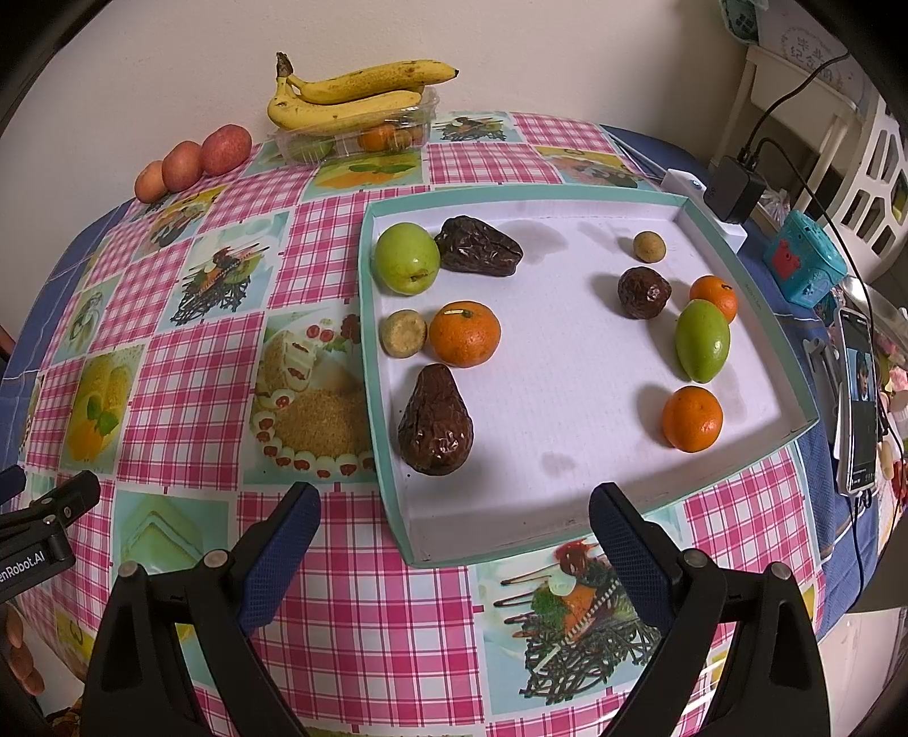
Q: Someone meant to say 'the left one' of the tan longan and the green fruit seen at (702, 341), as the camera sees them, but said 'the right one' by mistake. Which did they intend, the tan longan or the green fruit seen at (702, 341)?
A: The tan longan
Q: Which side of the orange seen at (464, 333), left or right from the camera's view, can a gripper come in from sideways with no risk of bumping the date?
A: Left
Q: Would someone who claims the date lies left of the image centre be mistaken?
A: Yes
Q: After a left-right flip of the picture, where would the tan longan sit relative to the green fruit seen at (702, 341): right or left?
A: Right
